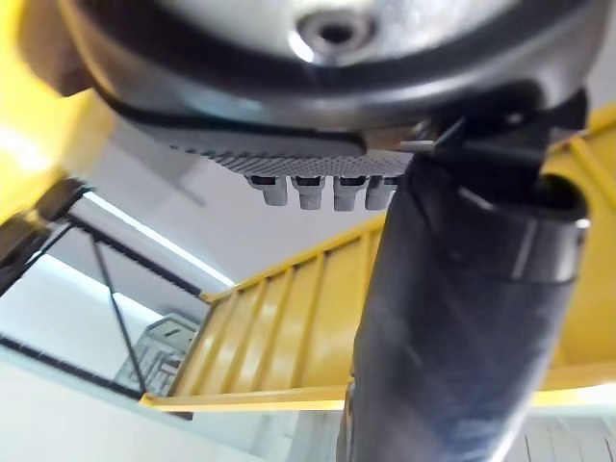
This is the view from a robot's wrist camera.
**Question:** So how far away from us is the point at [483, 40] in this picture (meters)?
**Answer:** Maybe 0.039 meters.

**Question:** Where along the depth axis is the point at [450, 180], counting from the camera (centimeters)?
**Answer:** 4.6 centimeters or so.

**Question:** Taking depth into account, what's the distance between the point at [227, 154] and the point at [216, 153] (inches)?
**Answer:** approx 0.1 inches

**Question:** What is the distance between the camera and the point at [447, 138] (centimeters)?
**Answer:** Its depth is about 5.0 centimeters.

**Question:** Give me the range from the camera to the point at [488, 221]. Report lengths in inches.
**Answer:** About 1.7 inches from the camera.

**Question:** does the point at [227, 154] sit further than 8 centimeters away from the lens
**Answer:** No.

